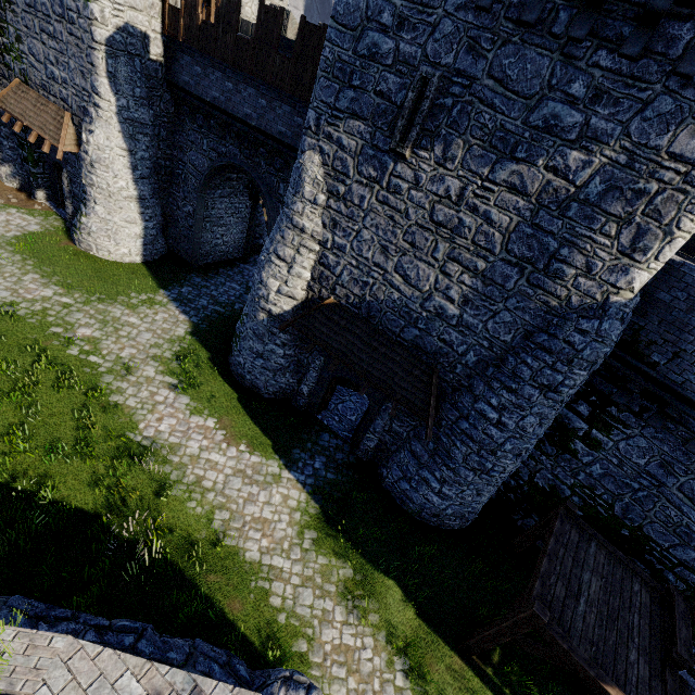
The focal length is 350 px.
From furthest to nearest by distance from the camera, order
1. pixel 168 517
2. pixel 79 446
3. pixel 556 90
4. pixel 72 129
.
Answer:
pixel 72 129, pixel 79 446, pixel 168 517, pixel 556 90

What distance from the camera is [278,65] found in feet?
41.4

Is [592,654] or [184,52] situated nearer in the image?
[592,654]

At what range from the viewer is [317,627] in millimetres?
9008

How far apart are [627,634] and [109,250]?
79.0 feet

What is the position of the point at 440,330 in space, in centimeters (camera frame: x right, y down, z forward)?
(278, -50, 1042)

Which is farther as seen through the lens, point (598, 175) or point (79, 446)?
point (79, 446)

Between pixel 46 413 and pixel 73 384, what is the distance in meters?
1.20

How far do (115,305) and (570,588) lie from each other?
62.7 feet

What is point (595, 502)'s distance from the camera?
37.2 ft

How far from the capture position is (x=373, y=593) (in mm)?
9906

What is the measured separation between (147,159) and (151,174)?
790mm

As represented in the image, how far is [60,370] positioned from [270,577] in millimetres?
10088

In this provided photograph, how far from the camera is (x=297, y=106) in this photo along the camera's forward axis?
13.1 meters

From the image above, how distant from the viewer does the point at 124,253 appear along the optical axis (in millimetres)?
18109

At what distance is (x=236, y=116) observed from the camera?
14547 millimetres

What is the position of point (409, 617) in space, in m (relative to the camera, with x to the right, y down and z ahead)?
(1.76, 7.60, 9.78)

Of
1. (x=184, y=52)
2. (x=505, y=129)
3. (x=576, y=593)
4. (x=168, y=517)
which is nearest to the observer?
(x=505, y=129)

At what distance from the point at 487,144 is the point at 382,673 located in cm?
1315

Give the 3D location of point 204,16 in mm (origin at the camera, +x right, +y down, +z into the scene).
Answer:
(-6883, -15939, 16750)

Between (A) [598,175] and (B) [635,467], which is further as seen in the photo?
(B) [635,467]

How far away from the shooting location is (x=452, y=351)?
412 inches

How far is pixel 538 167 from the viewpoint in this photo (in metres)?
7.81
